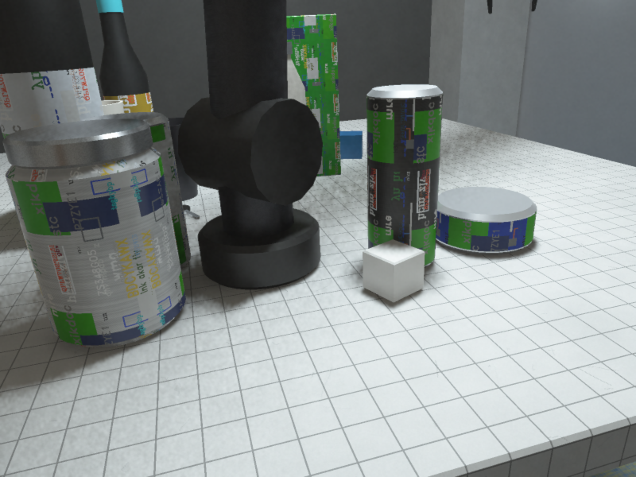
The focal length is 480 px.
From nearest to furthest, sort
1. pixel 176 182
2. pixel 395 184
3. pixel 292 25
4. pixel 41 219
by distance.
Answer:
pixel 41 219, pixel 395 184, pixel 176 182, pixel 292 25

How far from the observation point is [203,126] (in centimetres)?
33.5

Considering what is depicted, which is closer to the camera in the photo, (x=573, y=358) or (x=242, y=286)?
(x=573, y=358)

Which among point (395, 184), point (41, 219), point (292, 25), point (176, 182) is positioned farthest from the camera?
point (292, 25)

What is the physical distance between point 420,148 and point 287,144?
9.1cm

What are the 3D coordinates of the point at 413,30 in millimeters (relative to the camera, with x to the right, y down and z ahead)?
(210, -456, 1044)

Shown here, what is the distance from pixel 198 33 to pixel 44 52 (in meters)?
0.589

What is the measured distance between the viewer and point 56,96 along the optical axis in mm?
409

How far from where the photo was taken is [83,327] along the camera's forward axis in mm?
279

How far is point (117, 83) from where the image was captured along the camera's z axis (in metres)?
0.609

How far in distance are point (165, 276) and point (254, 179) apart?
0.273 ft

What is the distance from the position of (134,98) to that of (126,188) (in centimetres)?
41.5

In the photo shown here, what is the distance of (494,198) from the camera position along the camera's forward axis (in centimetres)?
41.0

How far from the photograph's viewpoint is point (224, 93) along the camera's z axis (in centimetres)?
32.0

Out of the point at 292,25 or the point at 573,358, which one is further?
the point at 292,25

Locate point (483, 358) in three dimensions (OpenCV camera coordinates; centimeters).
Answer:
(9.2, 6.6, 26.4)

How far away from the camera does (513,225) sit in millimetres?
373

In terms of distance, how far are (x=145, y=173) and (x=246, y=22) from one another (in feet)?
0.386

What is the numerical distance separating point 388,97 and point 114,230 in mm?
190

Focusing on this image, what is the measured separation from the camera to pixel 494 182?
57.4 centimetres

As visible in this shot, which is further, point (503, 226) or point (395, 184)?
point (503, 226)

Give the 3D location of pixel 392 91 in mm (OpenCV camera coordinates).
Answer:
(50, -98, 317)

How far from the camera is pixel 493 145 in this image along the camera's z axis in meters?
0.767
